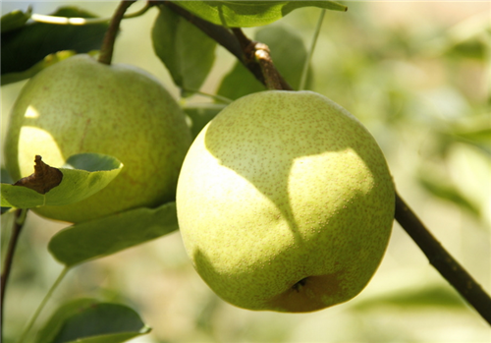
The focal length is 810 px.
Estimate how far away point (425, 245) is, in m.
0.312
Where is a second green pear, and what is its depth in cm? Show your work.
Location: (285, 202)
Edge pixels: (261, 92), (308, 311)
Apparent span = √((308 - 261)² + (311 - 92)²) = 224 px
True span ≈ 7.5 cm
Distance from the camera = focal length · true span / apparent span = 810 · 7.5 / 224 = 27.1 cm
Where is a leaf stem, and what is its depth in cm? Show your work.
Location: (311, 50)
Edge pixels: (300, 89), (323, 9)
Apparent span = √((323 - 300)² + (89 - 9)²) = 83 px
True span ≈ 3.5 cm
Distance from the camera = focal length · true span / apparent span = 810 · 3.5 / 83 = 34.2 cm
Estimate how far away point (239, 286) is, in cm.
27.6
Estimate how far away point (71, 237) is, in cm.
32.5
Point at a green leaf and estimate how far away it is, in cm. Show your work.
Location: (112, 234)
Edge pixels: (50, 252), (176, 215)
Apparent span = √((176 - 50)² + (252 - 215)²) = 131 px
True span ≈ 5.2 cm
Distance from the camera = focal length · true span / apparent span = 810 · 5.2 / 131 = 32.2 cm
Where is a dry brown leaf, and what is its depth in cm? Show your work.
Location: (41, 177)
Edge pixels: (14, 185), (61, 172)
Apparent span = √((61 - 14)² + (185 - 172)²) = 49 px
True span ≈ 1.6 cm
Distance from the camera = focal length · true span / apparent span = 810 · 1.6 / 49 = 26.4 cm
